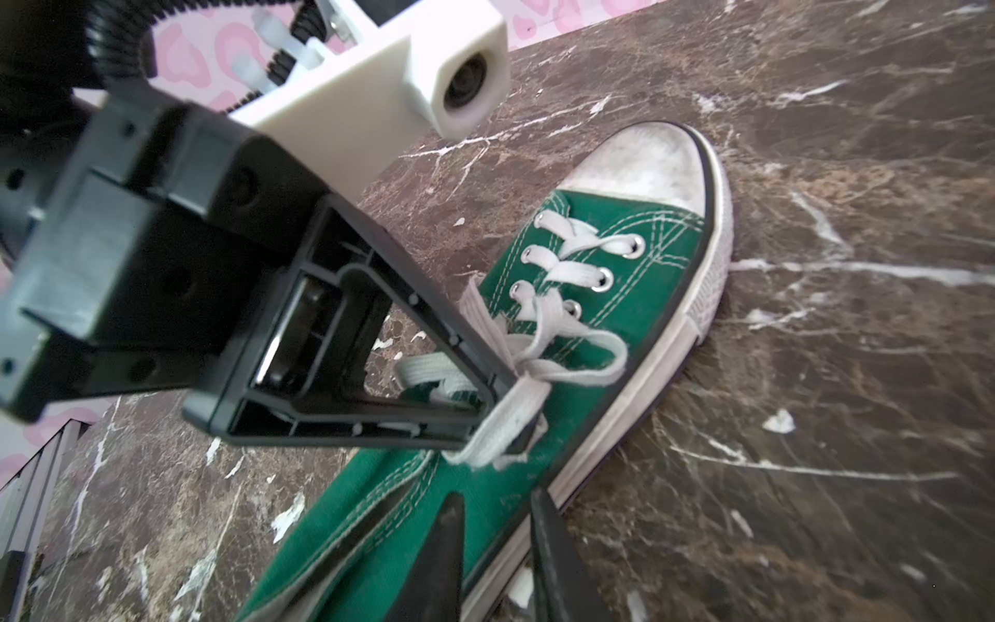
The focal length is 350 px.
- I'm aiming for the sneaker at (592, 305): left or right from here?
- Right
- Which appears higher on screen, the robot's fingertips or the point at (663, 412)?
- The point at (663, 412)
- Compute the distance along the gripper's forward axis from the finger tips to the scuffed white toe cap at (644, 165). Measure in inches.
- 3.9in
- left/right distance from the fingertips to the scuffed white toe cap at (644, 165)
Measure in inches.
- Right: 2.6in
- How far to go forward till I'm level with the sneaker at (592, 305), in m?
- 0.062m
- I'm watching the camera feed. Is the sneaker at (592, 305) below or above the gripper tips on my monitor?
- Above
